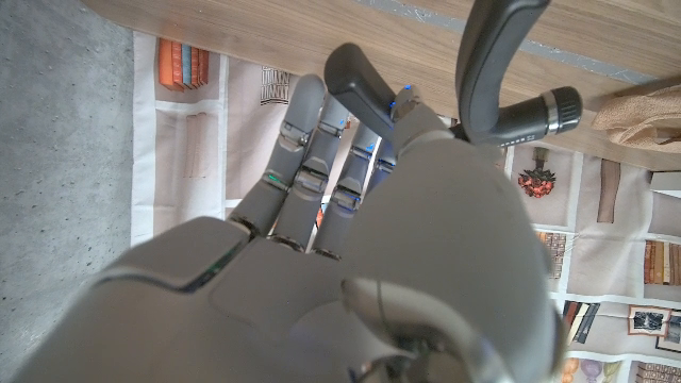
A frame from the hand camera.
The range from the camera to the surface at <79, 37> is 0.427 m.
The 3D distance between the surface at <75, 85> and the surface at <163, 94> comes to 0.130 m.
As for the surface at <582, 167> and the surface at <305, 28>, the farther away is the surface at <582, 167>.
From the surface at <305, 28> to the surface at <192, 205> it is 0.416 m.
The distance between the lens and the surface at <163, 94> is 0.517 m.
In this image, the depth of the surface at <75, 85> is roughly 0.435 m.
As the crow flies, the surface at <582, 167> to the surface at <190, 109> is 0.946 m.
